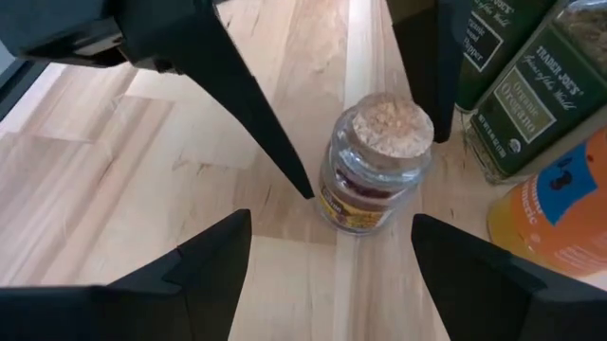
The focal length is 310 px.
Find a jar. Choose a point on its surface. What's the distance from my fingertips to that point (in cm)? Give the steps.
Where the fingertips would meet: pixel (334, 225), depth ≈ 10.9 cm
Jar: pixel (376, 162), depth ≈ 10.6 cm
Ahead = object depth − fingertip depth = 10.6 − 10.9 = -0.3 cm
Right of the fingertips ≈ 1.4 cm
Down from the fingertips ≈ -2.2 cm
Straight-line distance = √(ahead² + right² + down²) = √((-0.3)² + 1.4² + (-2.2)²) = 2.6 cm
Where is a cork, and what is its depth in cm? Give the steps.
Pixel: (391, 122)
Edges: (356, 114), (433, 139)
Size in the image = √((433 − 356)² + (139 − 114)²) = 81 px
Physical size ≈ 2.8 cm
Depth = focal length × physical size / size in the image = 310 × 2.8 / 81 = 10.7 cm
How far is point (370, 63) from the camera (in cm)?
21.8
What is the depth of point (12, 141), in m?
0.159
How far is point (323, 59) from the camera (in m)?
0.216
